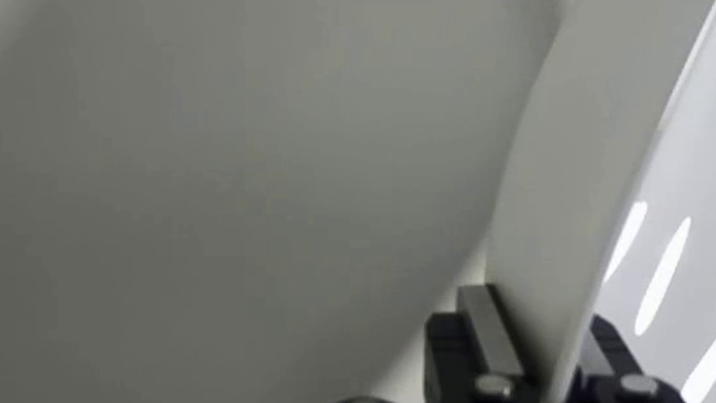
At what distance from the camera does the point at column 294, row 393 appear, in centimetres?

27.5 centimetres or so.

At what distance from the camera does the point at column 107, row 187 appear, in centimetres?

18.6 centimetres or so.

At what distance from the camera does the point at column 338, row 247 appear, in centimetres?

25.8 centimetres or so.

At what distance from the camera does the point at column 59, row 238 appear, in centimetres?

18.2 centimetres or so.

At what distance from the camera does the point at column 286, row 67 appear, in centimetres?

21.1 centimetres or so.

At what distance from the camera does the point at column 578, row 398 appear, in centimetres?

13.6 centimetres or so.

